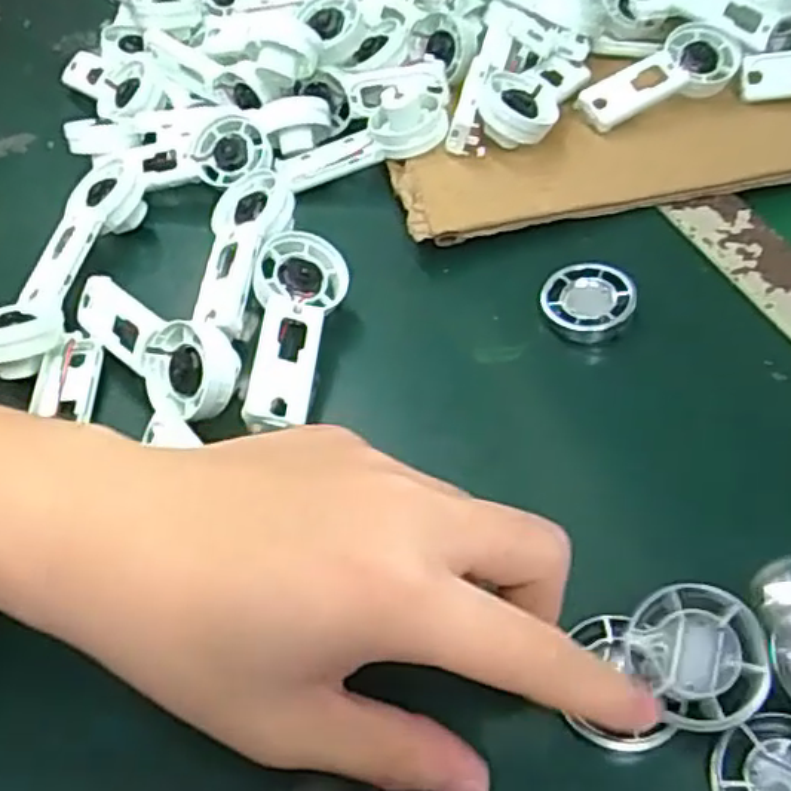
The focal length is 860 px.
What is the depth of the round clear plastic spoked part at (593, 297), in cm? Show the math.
Edge pixels: (538, 301), (637, 301)
True span ≈ 4.3 cm
Apparent span = 637 − 538 = 99 px
Depth = focal length × true span ÷ apparent span = 860 × 4.3 ÷ 99 = 37.4 cm
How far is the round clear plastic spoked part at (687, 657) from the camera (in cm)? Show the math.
Edge pixels: (697, 582), (697, 732)
True span ≈ 4.2 cm
Apparent span = 732 − 582 = 150 px
Depth = focal length × true span ÷ apparent span = 860 × 4.2 ÷ 150 = 24.1 cm
